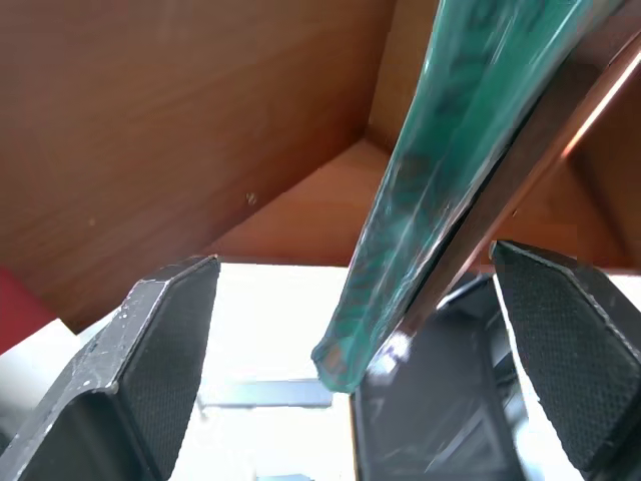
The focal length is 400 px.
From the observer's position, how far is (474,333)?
83.2cm

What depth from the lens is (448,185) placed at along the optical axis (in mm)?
89

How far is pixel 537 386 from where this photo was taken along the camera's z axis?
0.09 m

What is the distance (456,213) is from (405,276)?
2.2 cm

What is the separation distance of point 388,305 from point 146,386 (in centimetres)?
6.9

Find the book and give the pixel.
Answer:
[451, 129]

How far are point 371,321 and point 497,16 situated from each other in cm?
8.4

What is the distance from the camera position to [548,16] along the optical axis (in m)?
0.07

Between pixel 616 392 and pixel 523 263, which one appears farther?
pixel 523 263

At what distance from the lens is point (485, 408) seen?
0.79m

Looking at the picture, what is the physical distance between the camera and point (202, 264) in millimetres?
94

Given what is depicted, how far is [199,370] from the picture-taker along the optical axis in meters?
0.09

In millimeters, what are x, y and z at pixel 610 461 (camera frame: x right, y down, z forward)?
(50, 38, 68)

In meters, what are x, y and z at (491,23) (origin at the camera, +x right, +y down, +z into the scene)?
(0.030, -0.039, 0.069)

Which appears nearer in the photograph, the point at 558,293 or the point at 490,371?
the point at 558,293

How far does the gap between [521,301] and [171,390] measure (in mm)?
79

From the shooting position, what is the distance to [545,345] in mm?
82

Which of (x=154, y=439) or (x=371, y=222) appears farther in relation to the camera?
(x=371, y=222)
